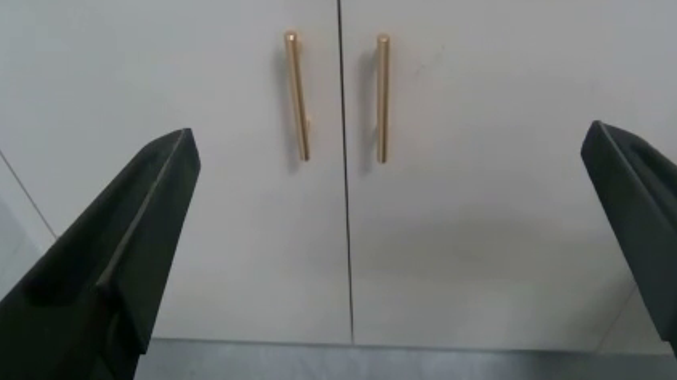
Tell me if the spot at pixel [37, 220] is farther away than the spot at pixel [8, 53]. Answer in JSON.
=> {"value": true}
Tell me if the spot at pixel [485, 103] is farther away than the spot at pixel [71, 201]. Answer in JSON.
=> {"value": false}
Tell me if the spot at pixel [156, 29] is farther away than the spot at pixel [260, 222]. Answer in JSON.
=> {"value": false}
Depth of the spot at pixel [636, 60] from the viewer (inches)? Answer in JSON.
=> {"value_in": 16}
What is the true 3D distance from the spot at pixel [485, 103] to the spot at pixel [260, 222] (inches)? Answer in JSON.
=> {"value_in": 11}
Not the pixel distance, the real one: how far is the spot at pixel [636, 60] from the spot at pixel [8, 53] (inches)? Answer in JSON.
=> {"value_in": 21}
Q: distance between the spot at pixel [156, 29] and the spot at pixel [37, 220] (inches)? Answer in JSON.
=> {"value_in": 14}
